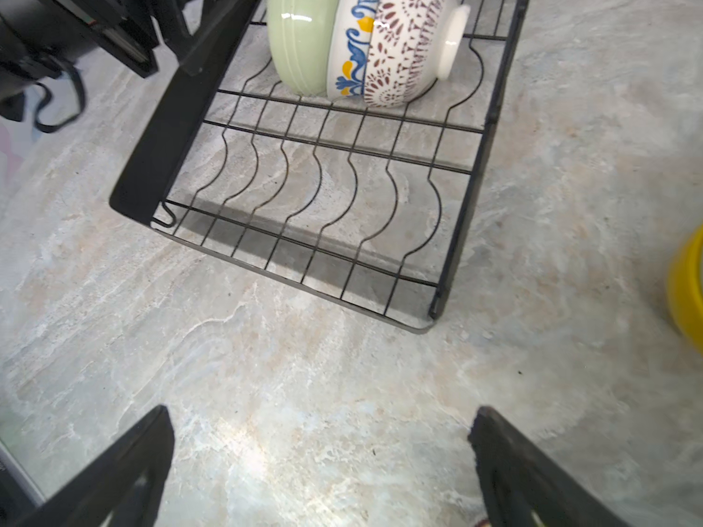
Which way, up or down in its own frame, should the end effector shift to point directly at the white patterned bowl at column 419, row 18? up
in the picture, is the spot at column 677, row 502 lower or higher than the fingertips lower
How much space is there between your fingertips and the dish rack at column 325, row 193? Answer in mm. 230 millimetres
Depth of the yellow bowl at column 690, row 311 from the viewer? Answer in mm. 178 millimetres
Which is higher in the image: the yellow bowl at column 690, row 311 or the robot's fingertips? the yellow bowl at column 690, row 311
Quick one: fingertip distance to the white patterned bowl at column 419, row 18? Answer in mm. 247 millimetres
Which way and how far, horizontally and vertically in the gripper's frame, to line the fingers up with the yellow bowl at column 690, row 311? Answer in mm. right 203 millimetres, then down 23 millimetres
